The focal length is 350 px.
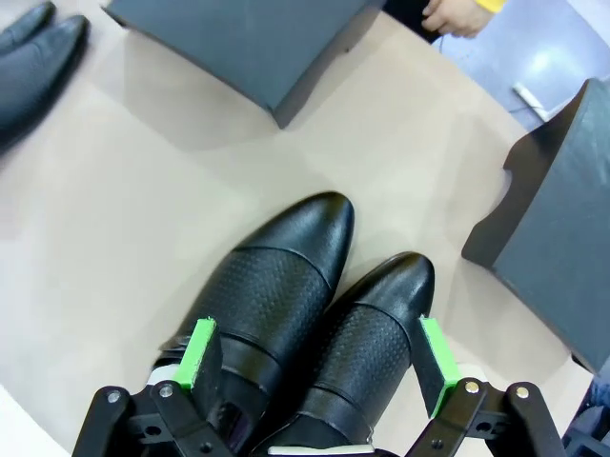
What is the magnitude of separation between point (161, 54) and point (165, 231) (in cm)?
19.2

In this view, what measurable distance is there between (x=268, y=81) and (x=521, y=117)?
1.58m

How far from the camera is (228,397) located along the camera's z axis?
179mm

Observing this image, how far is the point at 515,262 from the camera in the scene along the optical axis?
0.844 feet

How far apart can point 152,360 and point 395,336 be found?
0.670ft

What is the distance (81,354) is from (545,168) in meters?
0.46

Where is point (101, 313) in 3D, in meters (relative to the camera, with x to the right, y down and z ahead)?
(-0.183, 0.071, 0.266)

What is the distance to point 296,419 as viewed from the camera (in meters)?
0.18

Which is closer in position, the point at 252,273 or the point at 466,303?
the point at 252,273

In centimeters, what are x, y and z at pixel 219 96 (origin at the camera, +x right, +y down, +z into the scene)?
(-8.4, -13.4, 30.9)

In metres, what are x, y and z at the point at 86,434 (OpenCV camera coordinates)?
(-0.059, 0.054, 0.069)

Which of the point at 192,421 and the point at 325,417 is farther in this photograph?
the point at 325,417

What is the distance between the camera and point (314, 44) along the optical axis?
0.24 m

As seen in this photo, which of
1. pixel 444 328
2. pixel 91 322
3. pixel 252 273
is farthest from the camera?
pixel 444 328

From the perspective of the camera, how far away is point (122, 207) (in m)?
0.28

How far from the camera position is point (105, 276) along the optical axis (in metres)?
0.27

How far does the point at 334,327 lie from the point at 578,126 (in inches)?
11.68

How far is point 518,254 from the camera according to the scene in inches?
10.11

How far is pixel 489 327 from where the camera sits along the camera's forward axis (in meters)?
0.31

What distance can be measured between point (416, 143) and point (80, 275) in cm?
34.6

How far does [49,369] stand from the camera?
248 mm

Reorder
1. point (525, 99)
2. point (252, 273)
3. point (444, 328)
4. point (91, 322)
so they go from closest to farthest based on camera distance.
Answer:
point (252, 273)
point (91, 322)
point (444, 328)
point (525, 99)

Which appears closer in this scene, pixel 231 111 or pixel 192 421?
pixel 192 421
